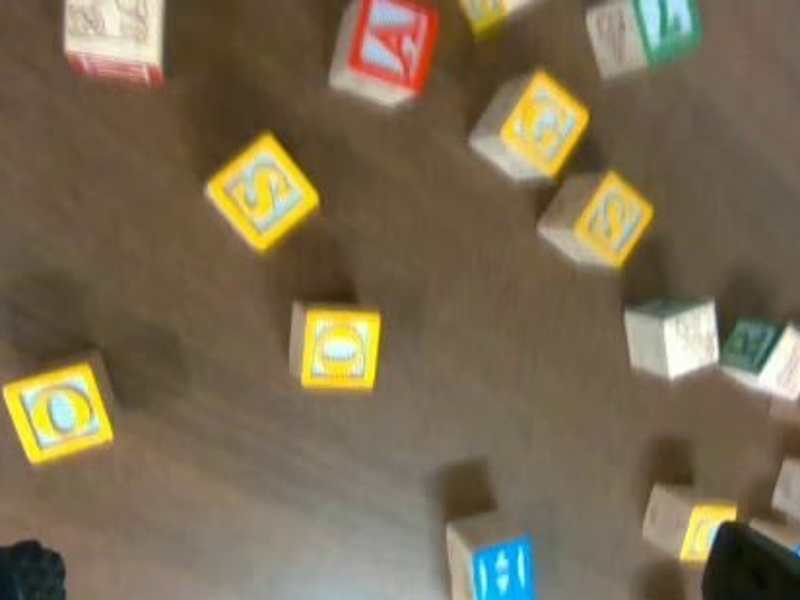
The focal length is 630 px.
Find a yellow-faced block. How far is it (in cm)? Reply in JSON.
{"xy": [55, 400], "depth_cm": 22.7}
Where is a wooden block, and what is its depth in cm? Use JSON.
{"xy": [533, 123], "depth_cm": 25.4}
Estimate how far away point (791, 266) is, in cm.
34.6
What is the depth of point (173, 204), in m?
0.255
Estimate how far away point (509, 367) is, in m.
0.311
